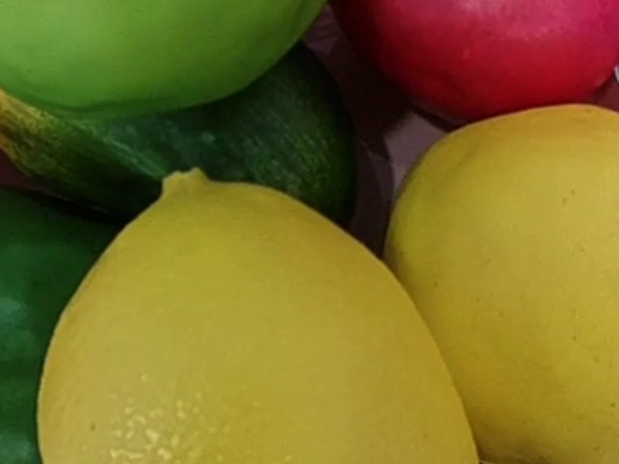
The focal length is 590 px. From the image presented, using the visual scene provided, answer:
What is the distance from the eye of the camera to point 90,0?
0.195 ft

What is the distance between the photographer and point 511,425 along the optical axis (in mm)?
88

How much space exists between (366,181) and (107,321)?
0.329ft

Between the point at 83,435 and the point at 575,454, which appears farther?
the point at 575,454

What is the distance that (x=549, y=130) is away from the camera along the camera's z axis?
0.303 feet

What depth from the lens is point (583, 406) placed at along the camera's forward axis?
0.267ft

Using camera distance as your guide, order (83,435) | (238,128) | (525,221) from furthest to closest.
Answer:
(238,128) > (525,221) > (83,435)

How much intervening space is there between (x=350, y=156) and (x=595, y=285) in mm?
58

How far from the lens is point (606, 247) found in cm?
7.9

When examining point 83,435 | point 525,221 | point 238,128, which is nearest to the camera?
point 83,435

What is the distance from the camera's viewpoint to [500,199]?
0.088 metres

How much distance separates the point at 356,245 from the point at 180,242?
23 mm

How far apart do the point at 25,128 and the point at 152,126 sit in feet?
0.114

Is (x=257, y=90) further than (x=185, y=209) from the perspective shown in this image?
Yes

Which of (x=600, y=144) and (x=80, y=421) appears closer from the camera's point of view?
(x=80, y=421)

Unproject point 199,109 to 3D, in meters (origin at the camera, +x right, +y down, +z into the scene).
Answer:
(-0.021, -0.023, 0.108)

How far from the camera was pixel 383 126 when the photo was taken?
155 mm

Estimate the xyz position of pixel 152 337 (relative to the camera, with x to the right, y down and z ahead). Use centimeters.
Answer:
(-1.7, 1.1, 6.2)

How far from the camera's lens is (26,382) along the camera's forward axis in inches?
3.91

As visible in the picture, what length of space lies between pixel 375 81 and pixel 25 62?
10.4 cm

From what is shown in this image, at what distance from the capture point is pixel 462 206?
0.301 ft

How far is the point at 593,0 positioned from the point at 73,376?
105 millimetres

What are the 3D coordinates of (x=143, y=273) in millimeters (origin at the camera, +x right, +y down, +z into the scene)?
(-19, 5, 67)
